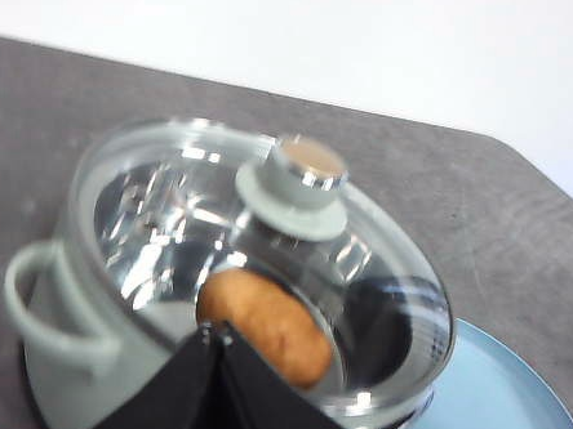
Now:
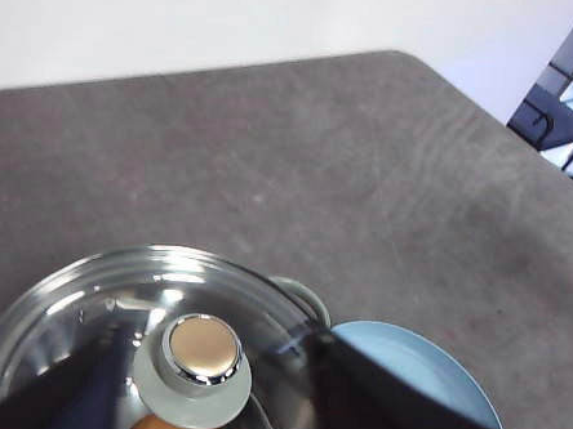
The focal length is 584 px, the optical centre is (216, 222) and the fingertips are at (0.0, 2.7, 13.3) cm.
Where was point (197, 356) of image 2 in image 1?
[305, 161]
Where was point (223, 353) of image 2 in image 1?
[327, 167]
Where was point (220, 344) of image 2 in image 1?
[324, 161]
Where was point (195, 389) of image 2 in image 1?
[298, 193]
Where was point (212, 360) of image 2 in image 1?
[320, 170]
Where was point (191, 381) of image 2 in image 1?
[297, 181]
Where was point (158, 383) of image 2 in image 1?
[261, 194]
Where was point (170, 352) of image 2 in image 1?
[284, 155]
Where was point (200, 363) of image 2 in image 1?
[308, 165]
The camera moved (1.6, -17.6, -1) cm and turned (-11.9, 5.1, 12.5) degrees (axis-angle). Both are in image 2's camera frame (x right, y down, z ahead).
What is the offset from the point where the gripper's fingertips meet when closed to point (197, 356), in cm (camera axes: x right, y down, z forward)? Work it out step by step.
In image 1: (305, 161)
Lens distortion: small
Corrected for the turn = (305, 161) rotated by (11.9, -5.1, -12.5) degrees = (226, 23)
Parallax in y = 23 - 356 = -333 px
Pixels from centre = 23 - 222 = -199 px
Depth = (focal length · move down - pixels from centre · move ahead) / parallax = (584 · (-17.6) - (-199) · (-1)) / (-333) = (-10278.4 - 199) / (-333) = -10477.4 / (-333) = 31.5 cm
Right of the camera = (x - centre x) · depth / focal length = (197 - 216) · 31.5 / 584 = -1.0 cm
Down from the camera = (y - centre y) · depth / focal length = (356 - 222) · 31.5 / 584 = 7.2 cm
Offset = (right, down, depth) - fingertips = (-1.0, 7.2, 31.5) - (0.0, 2.7, 13.3) = (-1.0, 4.5, 18.2) cm
Is that point where the fingertips would close? no
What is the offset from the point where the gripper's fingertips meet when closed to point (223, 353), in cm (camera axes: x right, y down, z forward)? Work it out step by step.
In image 1: (327, 167)
Lens distortion: small
Corrected for the turn = (327, 167) rotated by (11.9, -5.1, -12.5) degrees = (249, 24)
Parallax in y = 24 - 353 = -329 px
Pixels from centre = 24 - 222 = -198 px
Depth = (focal length · move down - pixels from centre · move ahead) / parallax = (584 · (-17.6) - (-198) · (-1)) / (-329) = (-10278.4 - 198) / (-329) = -10476.4 / (-329) = 31.8 cm
Right of the camera = (x - centre x) · depth / focal length = (223 - 216) · 31.8 / 584 = 0.4 cm
Down from the camera = (y - centre y) · depth / focal length = (353 - 222) · 31.8 / 584 = 7.1 cm
Offset = (right, down, depth) - fingertips = (0.4, 7.1, 31.8) - (0.0, 2.7, 13.3) = (0.4, 4.4, 18.5) cm
Is that point where the fingertips would close? no
